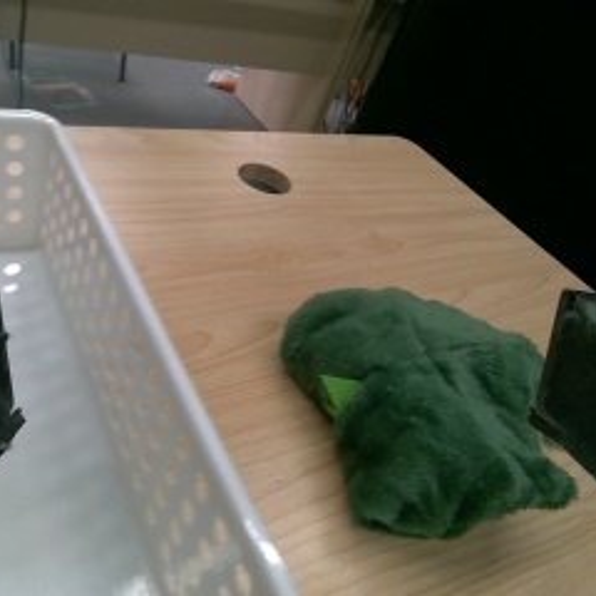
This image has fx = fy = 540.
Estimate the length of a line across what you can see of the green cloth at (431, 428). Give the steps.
Actual size ≈ 12.8 cm
Edge pixels: (392, 289), (461, 535)
Size in pixels = √((461 − 392)² + (535 − 289)²) = 255 px
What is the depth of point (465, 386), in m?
0.258
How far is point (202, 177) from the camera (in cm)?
45.5
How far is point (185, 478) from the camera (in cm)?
17.9
